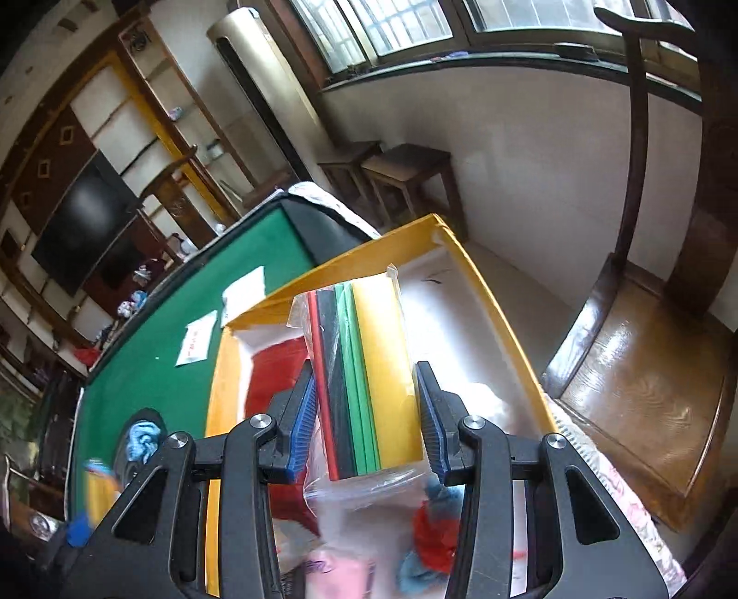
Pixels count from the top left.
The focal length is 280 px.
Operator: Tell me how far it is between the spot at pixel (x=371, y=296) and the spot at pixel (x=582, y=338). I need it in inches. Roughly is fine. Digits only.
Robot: 19
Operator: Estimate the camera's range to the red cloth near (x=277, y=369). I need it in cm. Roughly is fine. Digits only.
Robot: 23
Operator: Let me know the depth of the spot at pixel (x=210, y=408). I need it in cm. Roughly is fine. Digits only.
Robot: 21
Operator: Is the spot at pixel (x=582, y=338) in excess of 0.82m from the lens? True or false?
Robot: false
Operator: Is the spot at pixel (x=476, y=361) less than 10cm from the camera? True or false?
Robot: false
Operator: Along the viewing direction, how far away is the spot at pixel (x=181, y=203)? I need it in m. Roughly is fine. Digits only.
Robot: 1.05
